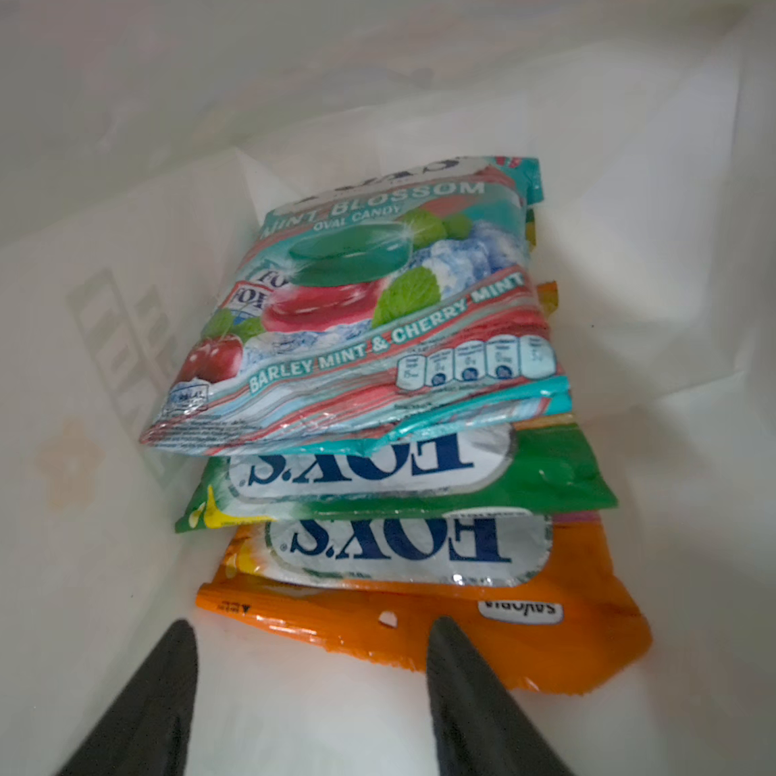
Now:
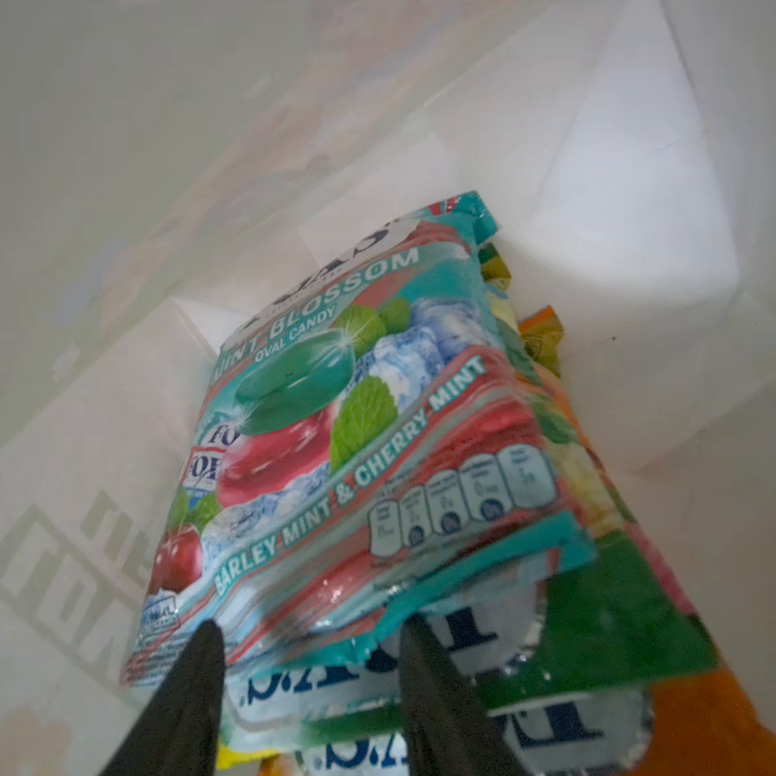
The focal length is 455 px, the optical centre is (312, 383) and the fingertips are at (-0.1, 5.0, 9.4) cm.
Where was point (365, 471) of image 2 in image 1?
[402, 333]
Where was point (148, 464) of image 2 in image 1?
[187, 285]
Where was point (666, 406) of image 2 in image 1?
[614, 386]
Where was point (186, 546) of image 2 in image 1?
[227, 350]
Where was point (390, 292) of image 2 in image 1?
[454, 209]
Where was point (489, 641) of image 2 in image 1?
[465, 468]
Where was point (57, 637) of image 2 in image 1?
[106, 381]
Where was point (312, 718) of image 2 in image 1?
[305, 500]
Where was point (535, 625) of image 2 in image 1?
[503, 462]
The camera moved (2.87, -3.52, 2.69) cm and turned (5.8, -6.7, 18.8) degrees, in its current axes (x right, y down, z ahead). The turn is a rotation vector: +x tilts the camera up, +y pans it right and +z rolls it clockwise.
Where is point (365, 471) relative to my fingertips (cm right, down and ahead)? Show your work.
Same point in image 1: (402, 333)
Lens distortion: small
Without the rotation = (402, 333) rotated by (-5.8, 6.7, -18.8) degrees = (443, 342)
Parallax in y = 342 − 471 = -129 px
Pixels from centre = 342 − 383 = -41 px
Depth = (focal length × move down − pixels from centre × move ahead) ÷ parallax = (455 × (-3.52) − (-41) × 2.69) ÷ (-129) = (-1601.6 − (-110.29)) ÷ (-129) = -1491.31 ÷ (-129) = 11.6 cm
Right of the camera ≈ 1.4 cm
Down from the camera ≈ 2.1 cm
Offset = (right, down, depth) − fingertips = (1.4, 2.1, 11.6) − (-0.1, 5.0, 9.4) = (1.5, -2.9, 2.2) cm
Would the fingertips close on that exact spot? no
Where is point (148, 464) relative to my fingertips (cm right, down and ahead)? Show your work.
Same point in image 1: (187, 285)
Lens distortion: small, but non-square pixels can throw off triangulation
Depth by eye ≈ 18.2 cm
Right of the camera = (x − centre x) × depth ÷ focal length = (148 − 312) × 18.2 ÷ 455 = -6.6 cm
Down from the camera = (y − centre y) × depth ÷ focal length = (464 − 383) × 18.2 ÷ 455 = 3.2 cm
Offset = (right, down, depth) − fingertips = (-6.6, 3.2, 18.2) − (-0.1, 5.0, 9.4) = (-6.5, -1.8, 8.8) cm
Would the fingertips close on that exact spot? no
